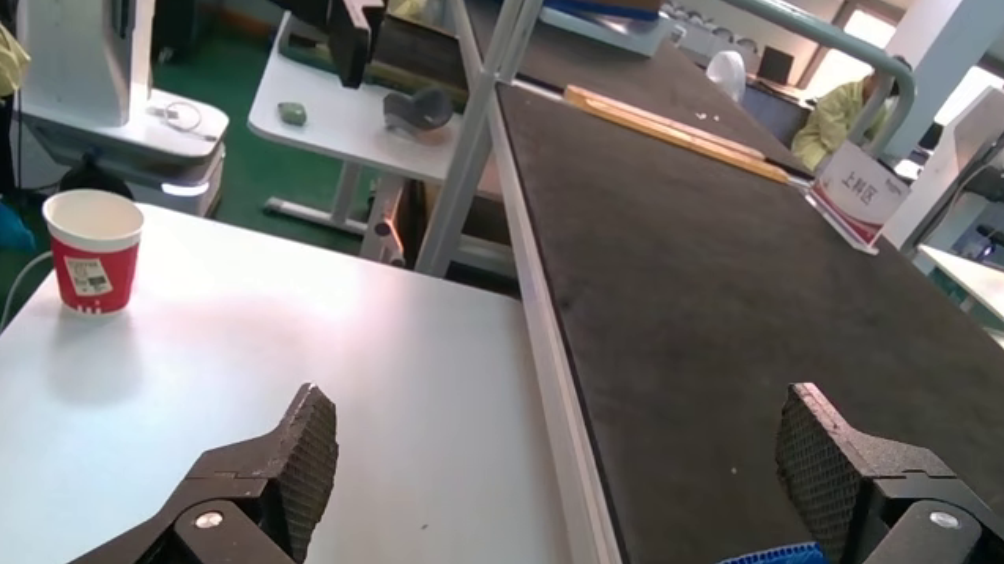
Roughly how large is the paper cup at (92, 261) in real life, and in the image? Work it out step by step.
Real size ≈ 12.6 cm
Edge pixels: (92, 191), (92, 314)
Size in the image = 314 − 191 = 123 px
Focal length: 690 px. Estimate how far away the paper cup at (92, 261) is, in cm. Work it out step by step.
Depth = focal length × real size ÷ size in the image = 690 × 12.6 ÷ 123 = 70.7 cm
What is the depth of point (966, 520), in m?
0.099
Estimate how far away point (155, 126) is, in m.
2.196
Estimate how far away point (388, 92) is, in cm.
171.2
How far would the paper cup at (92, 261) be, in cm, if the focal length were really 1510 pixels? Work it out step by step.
Depth = focal length × real size ÷ size in the image = 1510 × 12.6 ÷ 123 = 154.7 cm
